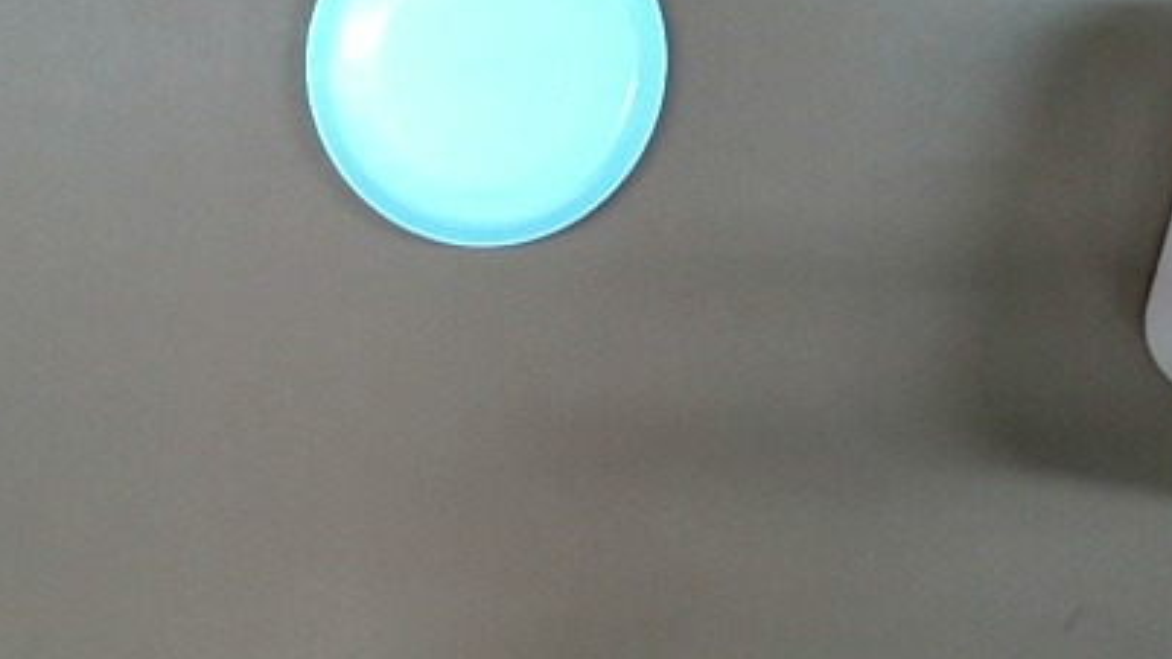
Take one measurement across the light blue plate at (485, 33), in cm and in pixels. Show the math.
Real size ≈ 18.5 cm
Edge pixels: (307, 62), (666, 62)
Size in pixels = 666 - 307 = 359 px
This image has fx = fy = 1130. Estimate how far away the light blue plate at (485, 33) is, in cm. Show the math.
Depth = focal length × real size / size in pixels = 1130 × 18.5 / 359 = 58.2 cm
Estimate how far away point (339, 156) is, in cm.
59.7
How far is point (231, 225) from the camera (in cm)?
62.2
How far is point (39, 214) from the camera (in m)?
0.625
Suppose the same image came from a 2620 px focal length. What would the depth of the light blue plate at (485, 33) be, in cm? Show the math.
Depth = focal length × real size / size in pixels = 2620 × 18.5 / 359 = 135.0 cm
